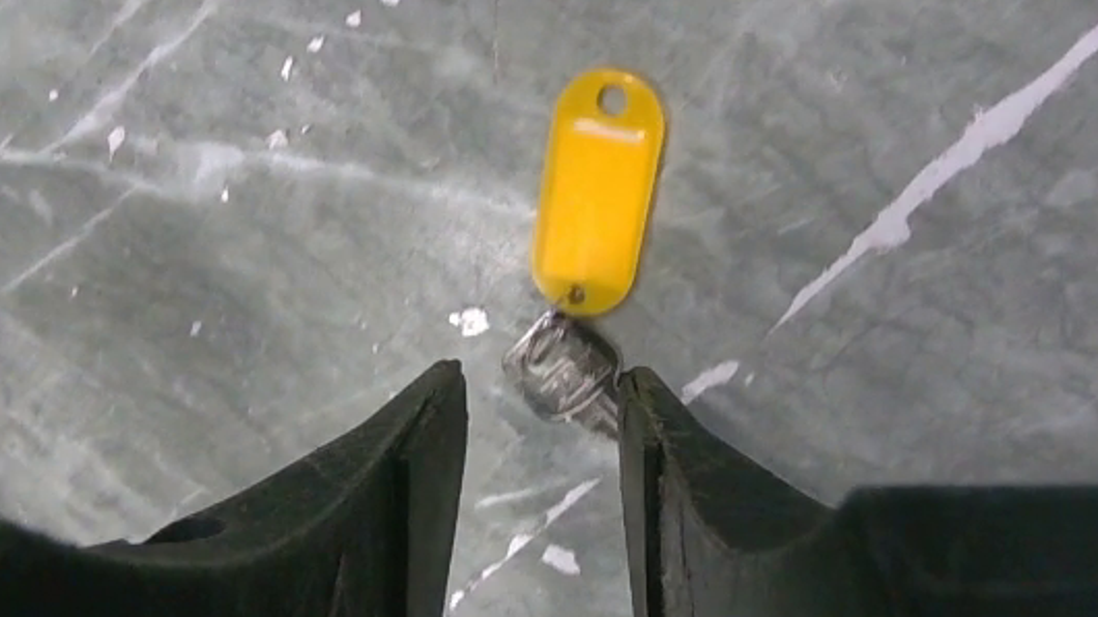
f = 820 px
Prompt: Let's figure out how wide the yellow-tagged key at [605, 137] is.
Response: around 0.9 in

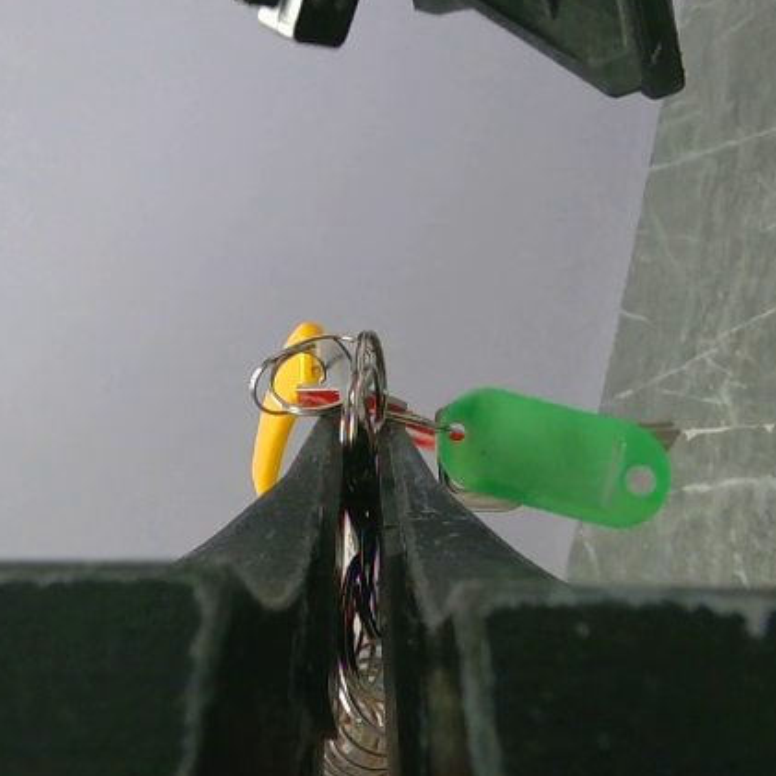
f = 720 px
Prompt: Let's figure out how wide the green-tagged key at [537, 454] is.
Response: around 0.9 in

